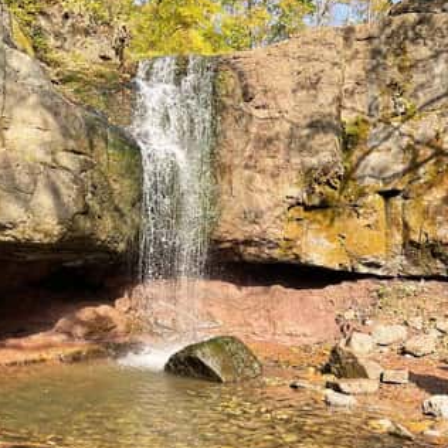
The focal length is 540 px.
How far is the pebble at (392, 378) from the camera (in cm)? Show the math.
Edges: (380, 376), (409, 376)
Real size ≈ 41.1 cm
Size in pixels = 409 − 380 = 29 px
Distance = focal length × real size / size in pixels = 540 × 41.1 / 29 = 765.3 cm
